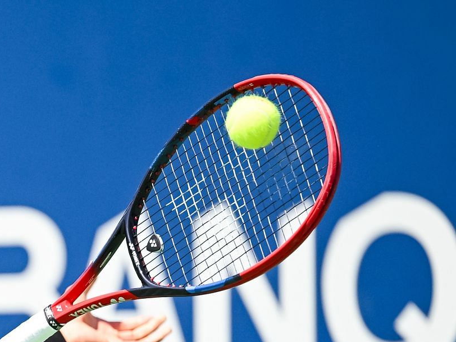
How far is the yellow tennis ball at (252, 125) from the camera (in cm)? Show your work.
Edge pixels: (224, 122), (281, 122)
Actual span ≈ 6.9 cm
Span in the image = 281 − 224 = 57 px
Focal length ≈ 13310 px
Distance from the camera = focal length × actual span ÷ span in the image = 13310 × 6.9 ÷ 57 = 1611.2 cm
